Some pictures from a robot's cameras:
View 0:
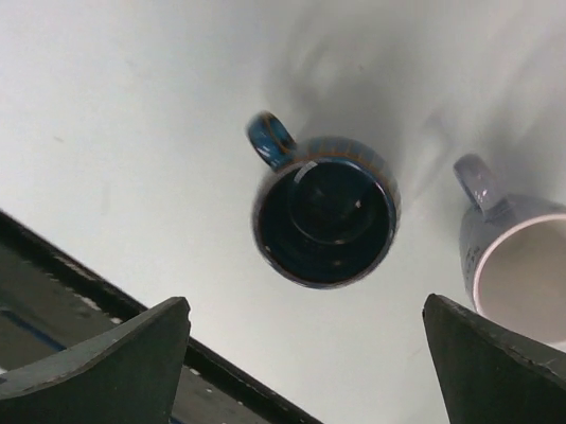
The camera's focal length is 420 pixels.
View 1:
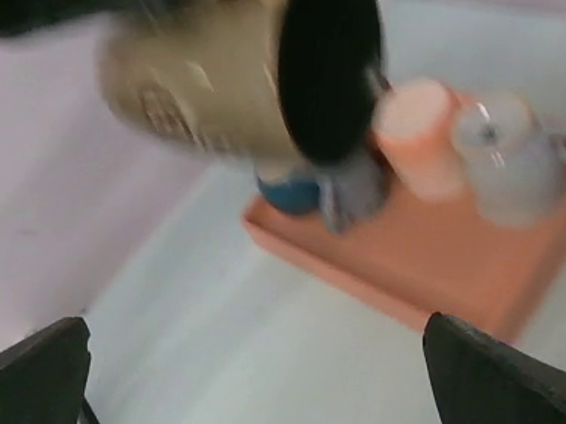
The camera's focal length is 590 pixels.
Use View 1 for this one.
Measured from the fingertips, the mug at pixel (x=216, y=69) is 76 mm away.
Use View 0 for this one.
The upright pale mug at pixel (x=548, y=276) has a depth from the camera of 232 mm.
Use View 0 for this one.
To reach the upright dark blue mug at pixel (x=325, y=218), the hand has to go right.
